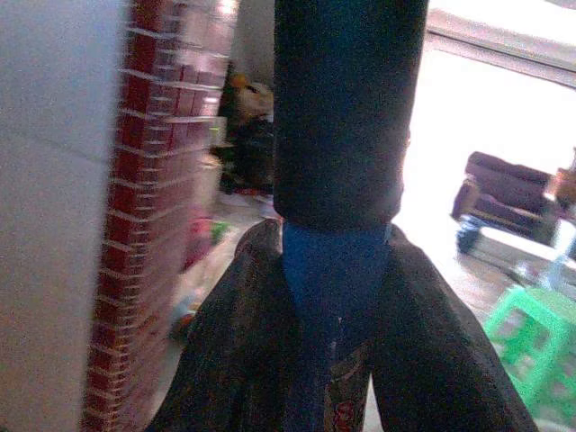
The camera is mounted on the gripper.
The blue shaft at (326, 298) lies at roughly 0.07 metres from the camera.
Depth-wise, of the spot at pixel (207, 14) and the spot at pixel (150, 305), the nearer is the spot at pixel (207, 14).
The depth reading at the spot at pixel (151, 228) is 0.56 metres.
